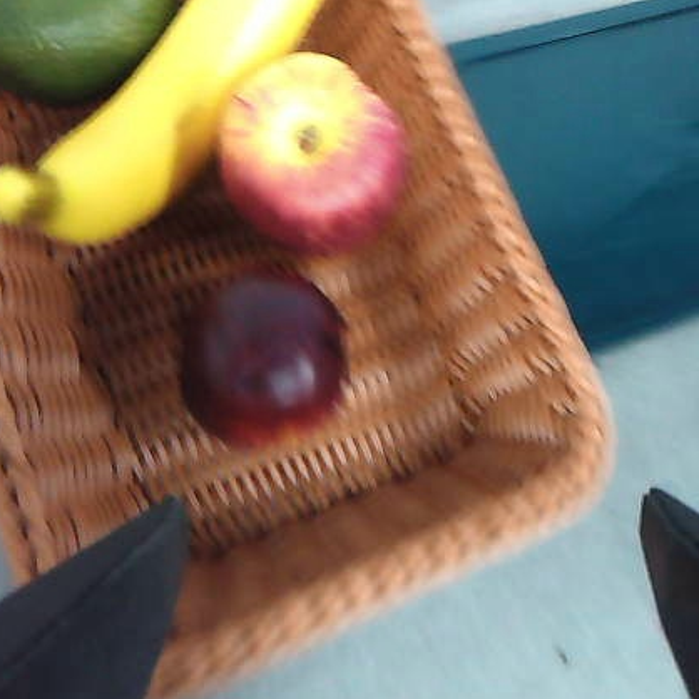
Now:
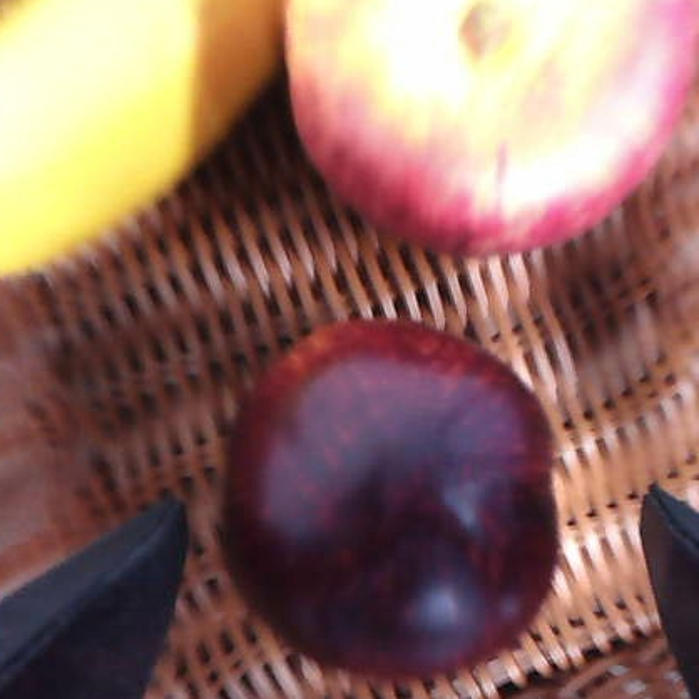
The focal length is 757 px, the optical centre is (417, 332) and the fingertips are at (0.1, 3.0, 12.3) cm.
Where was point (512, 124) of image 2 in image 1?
[320, 179]
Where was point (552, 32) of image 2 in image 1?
[335, 143]
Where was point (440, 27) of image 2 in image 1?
[288, 138]
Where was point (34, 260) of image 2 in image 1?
[93, 238]
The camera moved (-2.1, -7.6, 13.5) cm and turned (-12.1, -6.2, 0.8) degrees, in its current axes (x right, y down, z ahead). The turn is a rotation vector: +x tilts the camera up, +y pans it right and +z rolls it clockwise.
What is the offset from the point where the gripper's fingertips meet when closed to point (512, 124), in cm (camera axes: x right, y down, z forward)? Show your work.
In image 1: (320, 179)
Lens distortion: small
Corrected for the turn = (320, 179) rotated by (12.1, 6.2, -0.8) degrees = (396, 5)
Parallax in y = 5 - 124 = -119 px
Pixels from centre = 5 - 332 = -327 px
Depth = (focal length * move down - pixels from centre * move ahead) / parallax = (757 * (-7.6) - (-327) * 13.5) / (-119) = (-5753.2 - (-4414.5)) / (-119) = -1338.7 / (-119) = 11.2 cm
Right of the camera = (x - centre x) * depth / focal length = (512 - 417) * 11.2 / 757 = 1.4 cm
Down from the camera = (y - centre y) * depth / focal length = (124 - 332) * 11.2 / 757 = -3.1 cm
From the fingertips = (right, down, depth) - fingertips = (1.4, -3.1, 11.2) - (0.1, 3.0, 12.3) = (1.3, -6.1, -1.1) cm
Between the fingers? no
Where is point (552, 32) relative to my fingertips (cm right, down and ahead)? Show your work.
In image 1: (335, 143)
Lens distortion: small
Corrected for the turn = (335, 143) rotated by (12.1, 6.2, -0.8) degrees = (410, -37)
Parallax in x = 410 - 552 = -142 px
Pixels from centre = 410 - 417 = -7 px
Depth = (focal length * move right - pixels from centre * move ahead) / parallax = (757 * (-2.1) - (-7) * 13.5) / (-142) = (-1589.7 - (-94.5)) / (-142) = -1495.2 / (-142) = 10.5 cm
Right of the camera = (x - centre x) * depth / focal length = (552 - 417) * 10.5 / 757 = 1.9 cm
Down from the camera = (y - centre y) * depth / focal length = (32 - 332) * 10.5 / 757 = -4.2 cm
From the fingertips = (right, down, depth) - fingertips = (1.9, -4.2, 10.5) - (0.1, 3.0, 12.3) = (1.8, -7.2, -1.8) cm
Between the fingers? no
